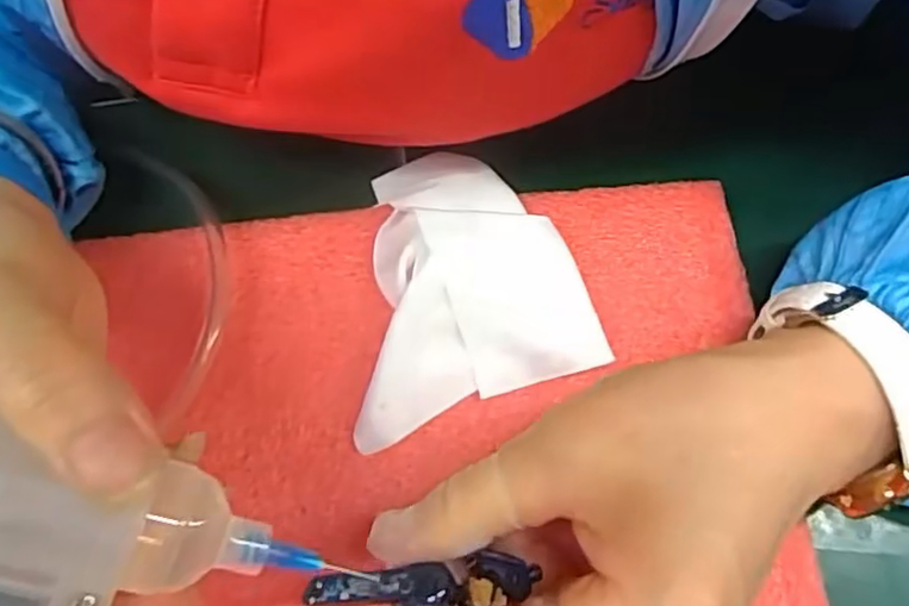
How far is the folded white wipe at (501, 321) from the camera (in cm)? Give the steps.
Opposite edges: (415, 159), (413, 433)
True size ≈ 8.6 cm
Size in the image = √((415 - 413)² + (433 - 159)²) = 274 px
Focal length ≈ 760 px
Depth = focal length × true size / size in the image = 760 × 8.6 / 274 = 23.9 cm
